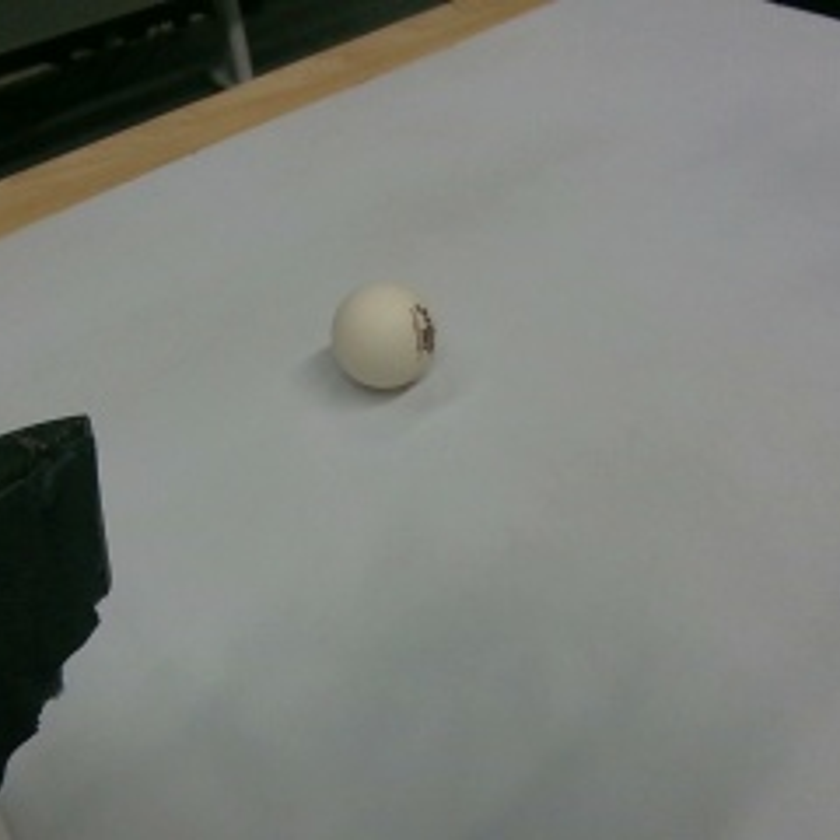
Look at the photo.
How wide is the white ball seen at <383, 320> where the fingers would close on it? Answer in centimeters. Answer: Close to 3.7 centimeters.
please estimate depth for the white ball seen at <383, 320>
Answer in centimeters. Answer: Maybe 27.3 centimeters.
